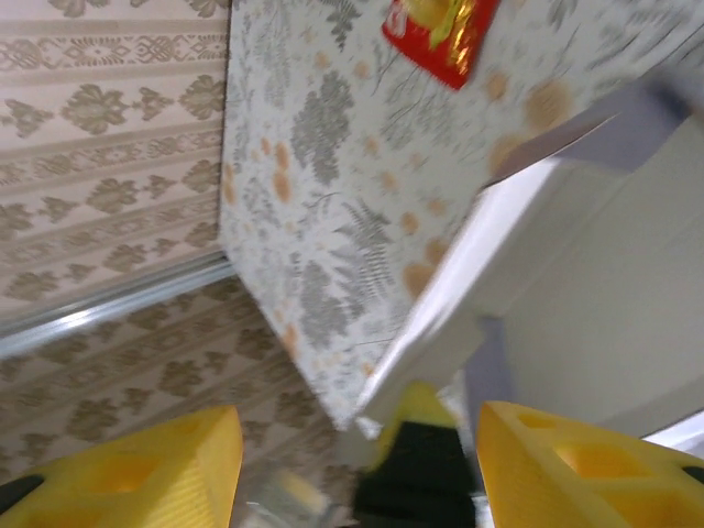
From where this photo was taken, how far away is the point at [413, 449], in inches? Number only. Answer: 9.3
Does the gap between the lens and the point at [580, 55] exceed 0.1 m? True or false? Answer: true
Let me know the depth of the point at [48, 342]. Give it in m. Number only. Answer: 0.689
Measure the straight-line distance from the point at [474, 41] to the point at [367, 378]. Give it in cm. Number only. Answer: 39.3
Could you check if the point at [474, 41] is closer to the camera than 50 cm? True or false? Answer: true
